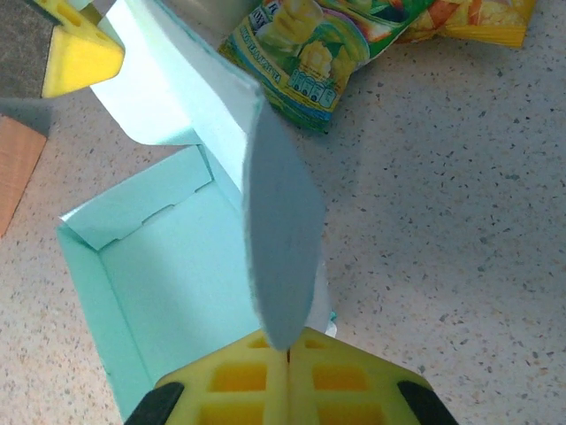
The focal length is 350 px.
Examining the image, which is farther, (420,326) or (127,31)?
(420,326)

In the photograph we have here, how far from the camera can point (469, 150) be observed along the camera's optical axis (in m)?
0.223

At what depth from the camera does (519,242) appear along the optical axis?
7.92 inches

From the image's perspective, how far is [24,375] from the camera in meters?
0.268

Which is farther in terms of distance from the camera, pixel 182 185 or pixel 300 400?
pixel 182 185

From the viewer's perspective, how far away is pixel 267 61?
253 millimetres

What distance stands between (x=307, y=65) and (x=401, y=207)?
0.367 ft

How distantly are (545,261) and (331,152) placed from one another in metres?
0.146

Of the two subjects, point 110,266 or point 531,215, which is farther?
point 110,266

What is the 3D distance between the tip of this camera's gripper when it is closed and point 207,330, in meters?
0.143

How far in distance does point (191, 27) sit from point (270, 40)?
113 mm

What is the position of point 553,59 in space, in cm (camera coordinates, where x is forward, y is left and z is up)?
(22.4, -17.6, 10.2)

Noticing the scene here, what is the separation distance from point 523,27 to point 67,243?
1.008ft

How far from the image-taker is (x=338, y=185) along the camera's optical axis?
0.790 feet

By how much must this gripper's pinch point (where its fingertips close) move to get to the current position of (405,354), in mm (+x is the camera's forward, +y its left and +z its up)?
(109, -70, -46)

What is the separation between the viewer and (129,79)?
0.573 feet

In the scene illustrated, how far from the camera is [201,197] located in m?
0.258

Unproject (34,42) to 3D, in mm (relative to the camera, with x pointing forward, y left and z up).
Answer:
(134, 98, 68)

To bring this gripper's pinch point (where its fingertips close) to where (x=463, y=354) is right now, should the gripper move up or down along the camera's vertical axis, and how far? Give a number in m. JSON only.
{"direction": "down", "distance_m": 0.044}

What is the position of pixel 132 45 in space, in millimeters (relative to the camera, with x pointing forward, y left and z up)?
(161, 71, 80)

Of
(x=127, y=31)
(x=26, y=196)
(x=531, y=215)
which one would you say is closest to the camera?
(x=127, y=31)

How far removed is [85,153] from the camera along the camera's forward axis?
1.035ft

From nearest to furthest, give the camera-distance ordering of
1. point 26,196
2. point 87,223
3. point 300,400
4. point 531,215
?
point 300,400
point 531,215
point 87,223
point 26,196

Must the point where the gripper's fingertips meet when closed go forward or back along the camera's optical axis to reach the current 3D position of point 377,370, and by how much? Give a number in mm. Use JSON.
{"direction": "back", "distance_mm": 26}

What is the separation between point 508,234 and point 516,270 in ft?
0.071

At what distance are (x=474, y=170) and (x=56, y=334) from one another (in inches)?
12.97

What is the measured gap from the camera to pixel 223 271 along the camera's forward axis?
234mm
